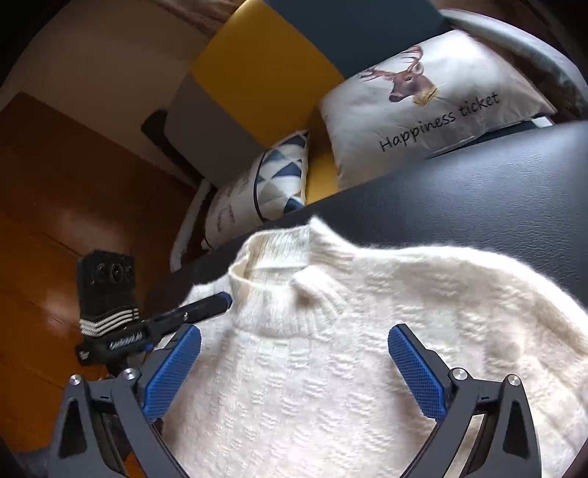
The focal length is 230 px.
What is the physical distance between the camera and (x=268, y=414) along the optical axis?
153 millimetres

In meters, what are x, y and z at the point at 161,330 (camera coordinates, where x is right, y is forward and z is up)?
(-0.098, 0.142, -0.056)

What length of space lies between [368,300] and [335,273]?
35 mm

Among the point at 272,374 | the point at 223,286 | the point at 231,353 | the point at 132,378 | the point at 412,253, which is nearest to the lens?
the point at 132,378

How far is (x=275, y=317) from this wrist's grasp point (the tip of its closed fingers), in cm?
7.0

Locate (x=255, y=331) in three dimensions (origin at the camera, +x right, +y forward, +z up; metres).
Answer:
(-0.036, 0.208, -0.074)

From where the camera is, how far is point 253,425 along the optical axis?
156 millimetres

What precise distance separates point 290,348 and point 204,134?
89.5 cm

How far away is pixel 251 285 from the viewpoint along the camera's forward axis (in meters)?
0.23

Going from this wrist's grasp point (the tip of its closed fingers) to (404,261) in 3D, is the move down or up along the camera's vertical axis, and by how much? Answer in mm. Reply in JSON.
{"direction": "up", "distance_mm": 32}

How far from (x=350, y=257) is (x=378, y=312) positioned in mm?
46

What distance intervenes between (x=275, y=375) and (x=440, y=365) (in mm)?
137

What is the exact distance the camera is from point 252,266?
0.801ft

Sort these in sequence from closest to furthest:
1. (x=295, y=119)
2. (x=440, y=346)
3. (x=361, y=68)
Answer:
(x=440, y=346), (x=361, y=68), (x=295, y=119)

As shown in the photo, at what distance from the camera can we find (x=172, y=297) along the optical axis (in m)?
0.54

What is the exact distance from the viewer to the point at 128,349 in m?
0.12

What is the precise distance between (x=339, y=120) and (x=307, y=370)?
0.49m

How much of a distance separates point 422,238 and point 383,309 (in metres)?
0.06

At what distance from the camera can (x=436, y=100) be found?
10.84 inches

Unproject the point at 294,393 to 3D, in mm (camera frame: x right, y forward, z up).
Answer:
(2, 148, -105)

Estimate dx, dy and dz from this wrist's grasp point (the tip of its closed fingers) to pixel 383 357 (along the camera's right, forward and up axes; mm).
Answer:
(54, -12, -25)

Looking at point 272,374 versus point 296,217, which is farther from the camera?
point 296,217

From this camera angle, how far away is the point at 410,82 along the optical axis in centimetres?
29.9

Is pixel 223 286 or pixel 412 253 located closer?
pixel 412 253

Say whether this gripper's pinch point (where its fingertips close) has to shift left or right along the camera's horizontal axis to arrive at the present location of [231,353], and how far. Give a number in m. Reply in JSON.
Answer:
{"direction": "left", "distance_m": 0.066}

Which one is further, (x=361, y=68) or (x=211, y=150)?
(x=211, y=150)

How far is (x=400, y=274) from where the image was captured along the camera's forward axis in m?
0.13
